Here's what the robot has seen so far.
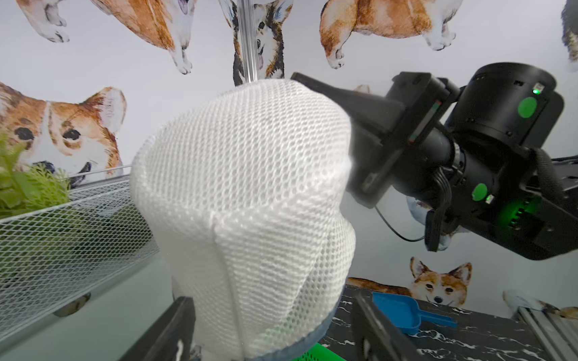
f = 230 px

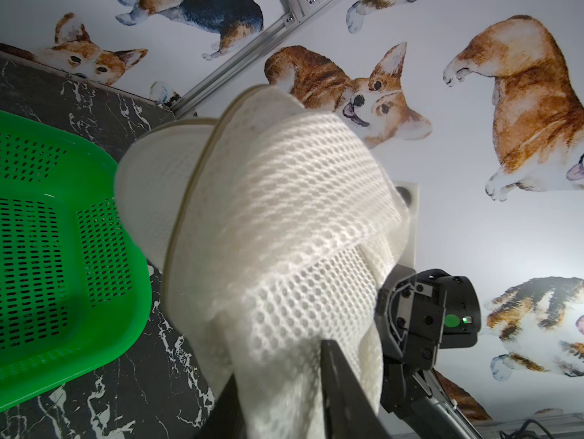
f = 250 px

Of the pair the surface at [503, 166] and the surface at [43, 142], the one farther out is the surface at [503, 166].
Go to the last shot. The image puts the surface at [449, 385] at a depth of 59.7 centimeters.
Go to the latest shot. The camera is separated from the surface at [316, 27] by 59.1 centimeters.
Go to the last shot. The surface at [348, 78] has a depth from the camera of 59.0 centimeters.
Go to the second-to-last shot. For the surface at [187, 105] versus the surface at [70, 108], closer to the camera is the surface at [70, 108].
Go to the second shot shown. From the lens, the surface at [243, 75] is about 66.1 centimeters away.
